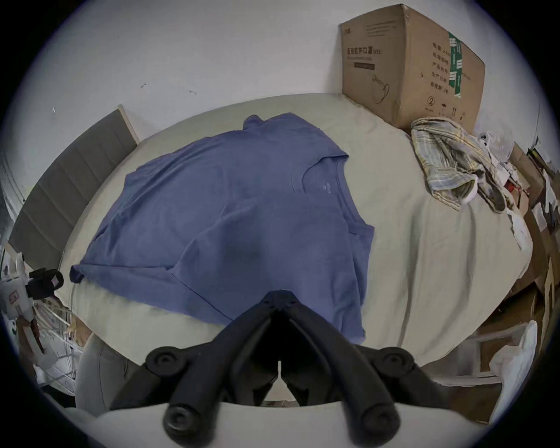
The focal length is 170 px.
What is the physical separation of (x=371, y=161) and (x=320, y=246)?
23.6cm

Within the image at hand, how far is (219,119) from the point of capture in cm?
61.1

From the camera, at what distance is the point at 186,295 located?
169mm

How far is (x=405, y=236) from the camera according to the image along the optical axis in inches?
7.43

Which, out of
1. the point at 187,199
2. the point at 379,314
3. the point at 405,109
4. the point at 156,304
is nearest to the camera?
the point at 379,314

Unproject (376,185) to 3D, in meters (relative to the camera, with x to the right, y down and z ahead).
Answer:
(0.168, -0.067, 0.253)

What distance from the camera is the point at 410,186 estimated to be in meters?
0.246

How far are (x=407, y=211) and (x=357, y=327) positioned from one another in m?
0.191

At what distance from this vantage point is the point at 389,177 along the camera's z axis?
26.4 centimetres

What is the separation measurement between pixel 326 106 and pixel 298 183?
54.2cm

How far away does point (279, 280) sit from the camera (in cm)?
17.1

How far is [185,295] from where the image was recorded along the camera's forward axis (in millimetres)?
168

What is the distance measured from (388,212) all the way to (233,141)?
0.405m

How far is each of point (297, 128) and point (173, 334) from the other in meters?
0.513

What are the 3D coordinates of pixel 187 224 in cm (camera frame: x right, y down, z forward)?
(-15.1, 0.1, 24.5)

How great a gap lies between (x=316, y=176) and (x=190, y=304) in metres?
0.272

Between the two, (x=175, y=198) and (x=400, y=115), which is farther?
(x=400, y=115)

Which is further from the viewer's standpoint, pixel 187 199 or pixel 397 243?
pixel 187 199

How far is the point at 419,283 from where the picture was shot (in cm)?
14.5

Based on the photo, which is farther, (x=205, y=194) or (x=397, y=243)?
(x=205, y=194)

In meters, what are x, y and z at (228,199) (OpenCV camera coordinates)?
(-0.086, -0.042, 0.268)

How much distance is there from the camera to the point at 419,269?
0.156 metres

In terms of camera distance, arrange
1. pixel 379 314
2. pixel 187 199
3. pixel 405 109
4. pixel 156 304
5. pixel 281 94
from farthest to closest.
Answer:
pixel 281 94 → pixel 405 109 → pixel 187 199 → pixel 156 304 → pixel 379 314
